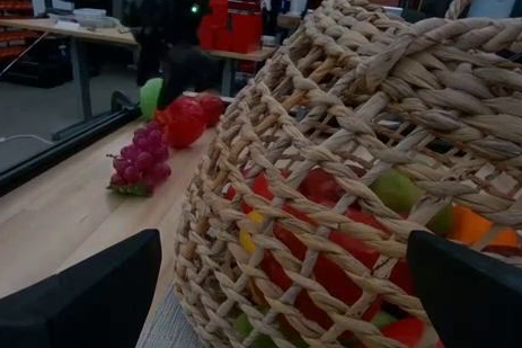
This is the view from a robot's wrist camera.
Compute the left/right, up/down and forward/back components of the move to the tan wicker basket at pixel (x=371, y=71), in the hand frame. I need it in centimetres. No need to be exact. 3 to the right; 5 up; 5 forward
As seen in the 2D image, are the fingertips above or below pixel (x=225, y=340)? above
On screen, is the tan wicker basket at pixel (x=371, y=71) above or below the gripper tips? above
